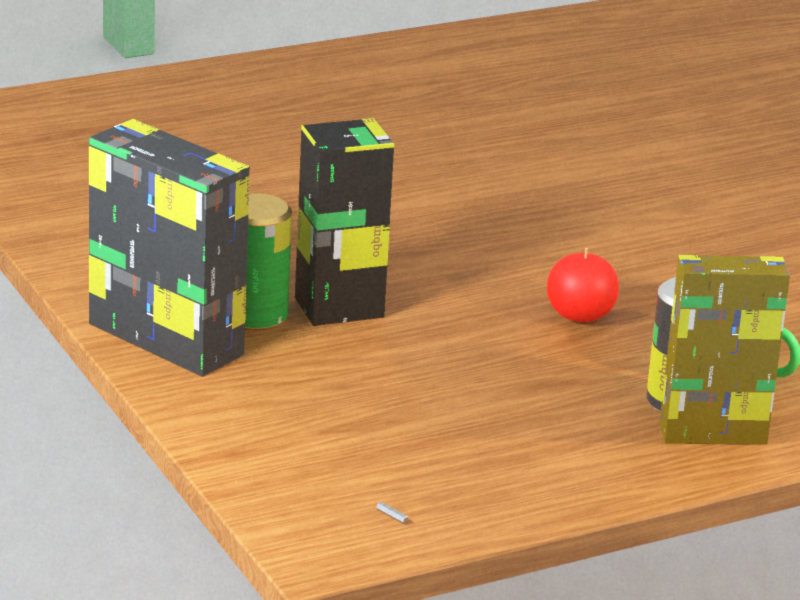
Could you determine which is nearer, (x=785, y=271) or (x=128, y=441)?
(x=785, y=271)

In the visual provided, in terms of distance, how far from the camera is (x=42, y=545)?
389.8 cm

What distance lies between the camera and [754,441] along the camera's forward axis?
2.549 m

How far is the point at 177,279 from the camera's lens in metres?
2.583

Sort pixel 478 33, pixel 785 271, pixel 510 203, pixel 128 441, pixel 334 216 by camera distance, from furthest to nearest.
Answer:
pixel 128 441, pixel 478 33, pixel 510 203, pixel 334 216, pixel 785 271

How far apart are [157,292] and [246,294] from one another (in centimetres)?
10.5

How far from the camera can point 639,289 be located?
2.817m

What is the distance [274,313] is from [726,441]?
466 mm

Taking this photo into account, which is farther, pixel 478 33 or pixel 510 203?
pixel 478 33

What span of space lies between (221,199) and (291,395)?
0.200 m

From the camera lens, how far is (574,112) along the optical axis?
3207mm

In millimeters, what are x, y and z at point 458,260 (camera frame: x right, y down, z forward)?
(61, -41, 2853)

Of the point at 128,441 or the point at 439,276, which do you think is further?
the point at 128,441

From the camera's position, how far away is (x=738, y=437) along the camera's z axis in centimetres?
254.6

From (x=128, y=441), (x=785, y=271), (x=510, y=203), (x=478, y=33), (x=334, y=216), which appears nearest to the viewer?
(x=785, y=271)

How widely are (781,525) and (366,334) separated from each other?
1506 mm

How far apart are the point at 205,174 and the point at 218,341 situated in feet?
0.569

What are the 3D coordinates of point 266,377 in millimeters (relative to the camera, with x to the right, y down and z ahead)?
(-128, 74, 2615)

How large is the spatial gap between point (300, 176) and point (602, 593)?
1346mm

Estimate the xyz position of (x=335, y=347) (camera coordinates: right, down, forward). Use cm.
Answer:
(-6.3, 4.6, 267.4)

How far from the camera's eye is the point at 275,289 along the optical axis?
8.785 ft

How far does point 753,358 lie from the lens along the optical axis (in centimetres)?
250.7

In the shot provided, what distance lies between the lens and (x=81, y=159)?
3022 mm
